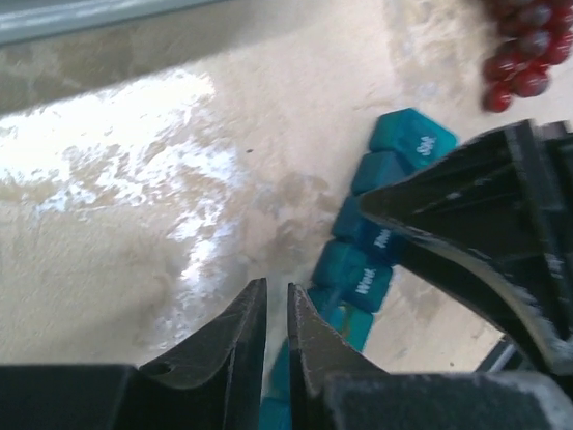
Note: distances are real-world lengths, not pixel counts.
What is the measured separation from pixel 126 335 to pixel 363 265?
0.394 ft

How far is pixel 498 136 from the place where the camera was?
0.171 m

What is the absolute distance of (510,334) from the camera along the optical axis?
0.179 meters

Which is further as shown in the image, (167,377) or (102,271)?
(102,271)

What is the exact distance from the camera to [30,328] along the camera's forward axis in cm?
15.2

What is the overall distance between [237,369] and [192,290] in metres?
0.114

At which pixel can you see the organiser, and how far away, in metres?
[360, 275], 0.215 metres

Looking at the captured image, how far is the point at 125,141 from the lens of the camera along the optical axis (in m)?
0.169

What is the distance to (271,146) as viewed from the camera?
8.18 inches

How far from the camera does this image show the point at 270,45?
0.674 feet

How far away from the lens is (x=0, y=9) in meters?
0.094

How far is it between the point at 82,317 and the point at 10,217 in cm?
4.6

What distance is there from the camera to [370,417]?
3.1 centimetres

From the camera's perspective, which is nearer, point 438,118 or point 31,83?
point 31,83

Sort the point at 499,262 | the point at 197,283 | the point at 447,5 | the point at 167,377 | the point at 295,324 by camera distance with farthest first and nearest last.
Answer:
the point at 447,5 > the point at 197,283 > the point at 499,262 > the point at 295,324 > the point at 167,377

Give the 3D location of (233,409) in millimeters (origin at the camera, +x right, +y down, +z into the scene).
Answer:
(-10, 36, 74)

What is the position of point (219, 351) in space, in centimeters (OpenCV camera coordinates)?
(-1.4, 2.9, 8.4)

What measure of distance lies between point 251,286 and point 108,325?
0.071 metres
